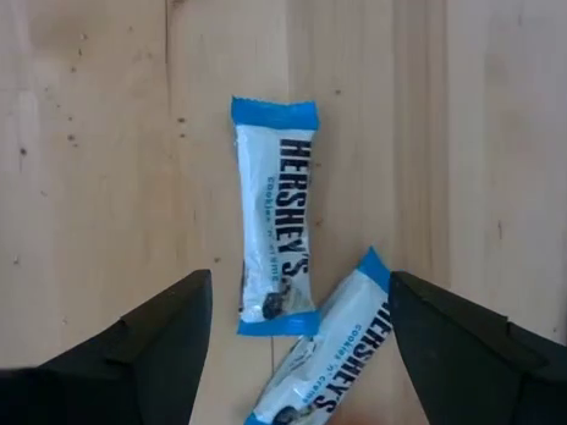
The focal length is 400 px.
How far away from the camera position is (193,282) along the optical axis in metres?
0.095

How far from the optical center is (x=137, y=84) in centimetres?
13.9

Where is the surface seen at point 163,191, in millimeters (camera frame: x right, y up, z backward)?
(-45, 8, -145)

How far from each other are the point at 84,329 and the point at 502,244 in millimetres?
183

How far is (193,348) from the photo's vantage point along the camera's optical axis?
0.085 meters

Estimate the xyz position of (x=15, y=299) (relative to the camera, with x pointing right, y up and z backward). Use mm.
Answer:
(-95, -31, -135)

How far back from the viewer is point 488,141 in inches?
7.06

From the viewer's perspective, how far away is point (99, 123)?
13.7 cm

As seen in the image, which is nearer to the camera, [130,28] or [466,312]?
[466,312]

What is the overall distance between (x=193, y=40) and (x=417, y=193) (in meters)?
0.109

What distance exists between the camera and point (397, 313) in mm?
102

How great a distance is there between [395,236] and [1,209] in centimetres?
15.1

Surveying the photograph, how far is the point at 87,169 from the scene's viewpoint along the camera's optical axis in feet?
0.451

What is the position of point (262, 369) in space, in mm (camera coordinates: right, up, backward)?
(-9, -65, -161)

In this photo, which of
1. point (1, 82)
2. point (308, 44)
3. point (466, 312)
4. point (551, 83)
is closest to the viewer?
point (466, 312)

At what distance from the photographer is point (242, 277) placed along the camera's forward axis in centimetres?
15.3

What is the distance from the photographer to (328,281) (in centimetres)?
16.6

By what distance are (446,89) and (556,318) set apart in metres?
0.127

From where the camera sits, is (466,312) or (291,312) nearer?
(466,312)

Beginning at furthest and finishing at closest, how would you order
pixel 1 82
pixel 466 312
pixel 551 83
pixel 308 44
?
pixel 551 83, pixel 308 44, pixel 1 82, pixel 466 312

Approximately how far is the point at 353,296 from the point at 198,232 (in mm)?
66

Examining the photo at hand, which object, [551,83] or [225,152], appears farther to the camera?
[551,83]

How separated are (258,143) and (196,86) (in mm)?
32
